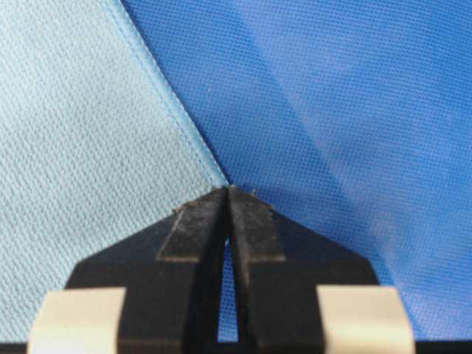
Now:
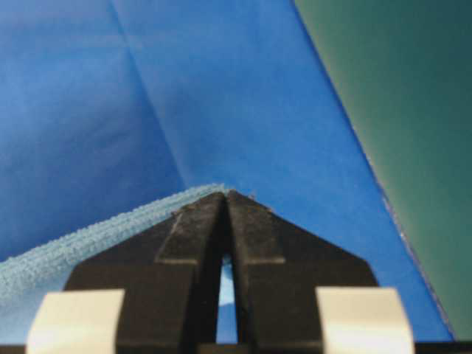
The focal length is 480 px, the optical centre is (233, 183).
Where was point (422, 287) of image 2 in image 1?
out of view
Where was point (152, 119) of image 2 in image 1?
out of view
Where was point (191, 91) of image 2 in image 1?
out of view
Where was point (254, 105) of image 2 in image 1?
out of view
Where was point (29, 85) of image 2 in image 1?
out of view
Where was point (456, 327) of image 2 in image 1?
out of view
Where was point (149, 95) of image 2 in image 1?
out of view
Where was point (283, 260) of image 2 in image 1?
on the gripper
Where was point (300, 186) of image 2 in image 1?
out of view
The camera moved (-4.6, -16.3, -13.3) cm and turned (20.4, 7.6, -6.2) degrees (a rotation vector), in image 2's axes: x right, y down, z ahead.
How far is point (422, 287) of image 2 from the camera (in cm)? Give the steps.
In image 1: out of view, so can't triangulate
Estimated depth ≈ 36.4 cm
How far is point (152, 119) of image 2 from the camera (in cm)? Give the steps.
In image 1: out of view, so can't triangulate
Estimated depth ≈ 36.6 cm
